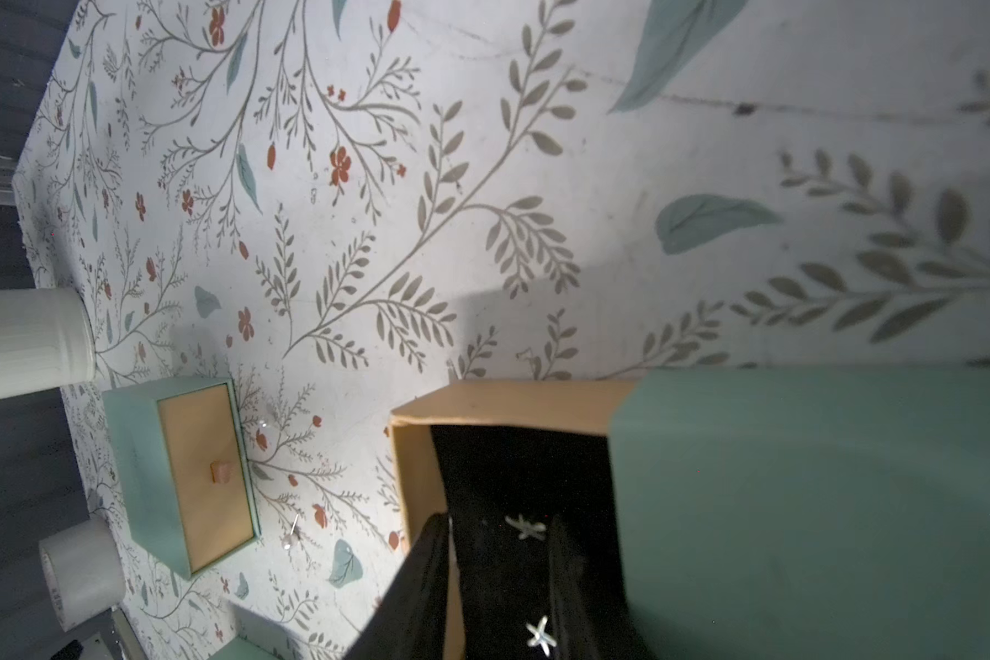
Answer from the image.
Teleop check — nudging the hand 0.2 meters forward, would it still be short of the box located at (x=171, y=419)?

no

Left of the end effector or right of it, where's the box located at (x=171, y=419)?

left

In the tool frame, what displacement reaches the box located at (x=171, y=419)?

left 0.171 meters, down 0.037 meters, forward 0.085 meters

